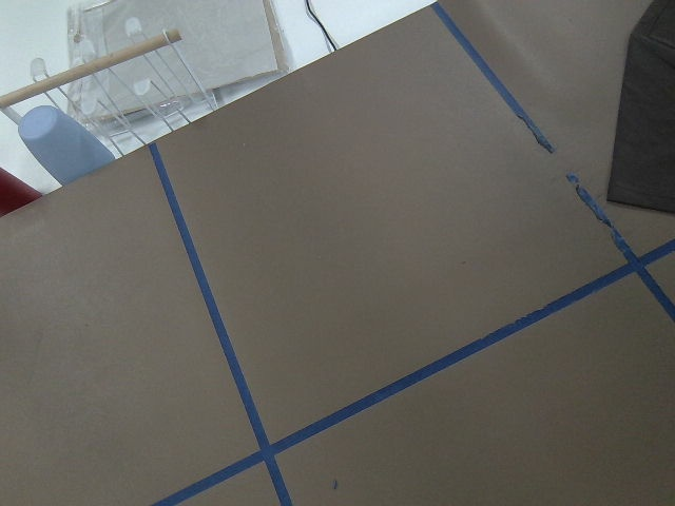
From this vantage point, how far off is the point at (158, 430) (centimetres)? 49.6
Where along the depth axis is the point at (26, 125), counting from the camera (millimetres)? 581
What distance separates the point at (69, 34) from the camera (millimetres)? 830
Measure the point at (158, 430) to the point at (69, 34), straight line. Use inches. 27.7
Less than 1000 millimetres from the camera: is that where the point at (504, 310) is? yes
